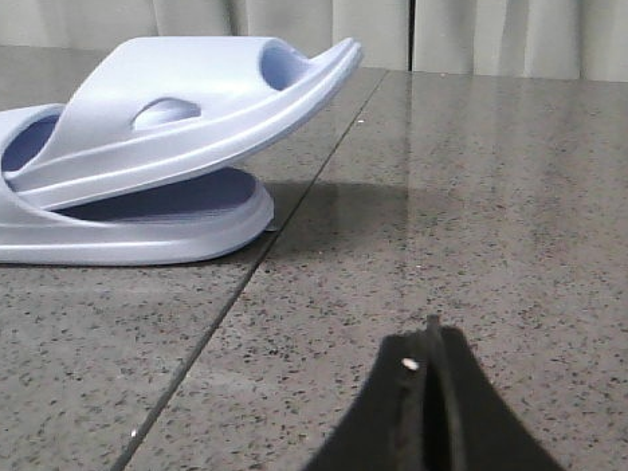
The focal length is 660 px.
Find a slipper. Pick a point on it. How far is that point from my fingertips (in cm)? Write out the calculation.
Where the fingertips would meet: pixel (428, 384), depth ~ 11.7 cm
Slipper: pixel (116, 177), depth ~ 31.2 cm
Ahead = object depth - fingertip depth = 31.2 - 11.7 = 19.5 cm
Right of the fingertips ~ -14.2 cm
Down from the fingertips ~ -4.4 cm
Total distance = sqrt(ahead**2 + right**2 + down**2) = sqrt(19.5**2 + (-14.2)**2 + (-4.4)**2) = 24.5 cm
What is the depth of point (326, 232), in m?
0.37
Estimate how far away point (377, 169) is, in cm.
46.5
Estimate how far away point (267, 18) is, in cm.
74.4
